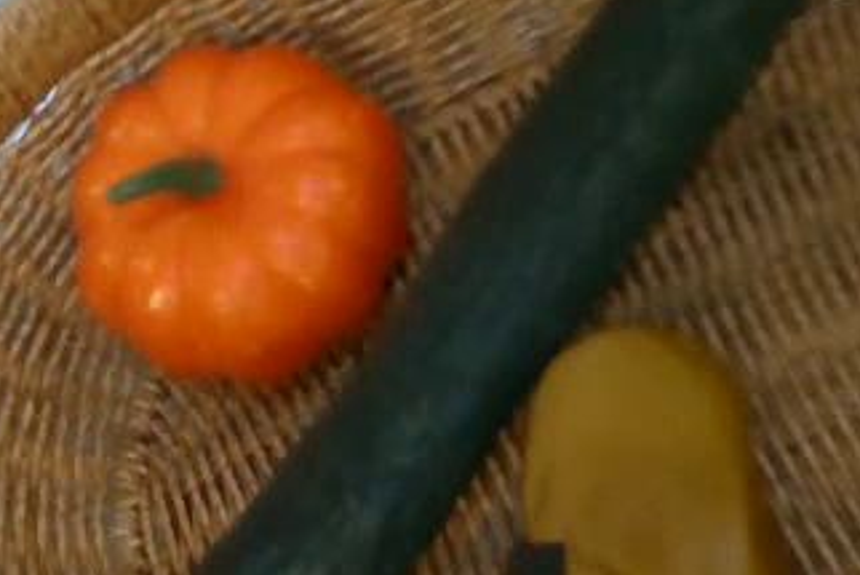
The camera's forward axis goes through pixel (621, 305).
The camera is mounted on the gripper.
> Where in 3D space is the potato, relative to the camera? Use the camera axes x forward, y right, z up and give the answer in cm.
(31.4, 0.8, -4.5)
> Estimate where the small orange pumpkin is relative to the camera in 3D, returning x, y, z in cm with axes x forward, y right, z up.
(37.2, -8.8, 2.3)
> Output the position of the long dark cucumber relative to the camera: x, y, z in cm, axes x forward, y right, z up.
(34.8, -3.0, -0.1)
